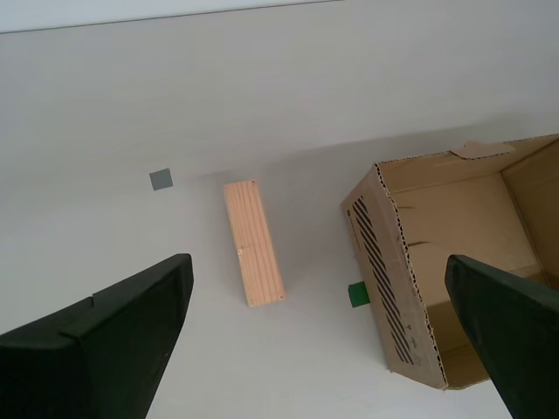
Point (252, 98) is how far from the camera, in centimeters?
44.4
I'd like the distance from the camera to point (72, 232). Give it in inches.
14.6
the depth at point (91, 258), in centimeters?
36.6
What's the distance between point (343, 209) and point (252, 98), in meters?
0.185
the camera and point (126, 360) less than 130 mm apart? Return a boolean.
true
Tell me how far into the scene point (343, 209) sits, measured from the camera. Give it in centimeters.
41.2
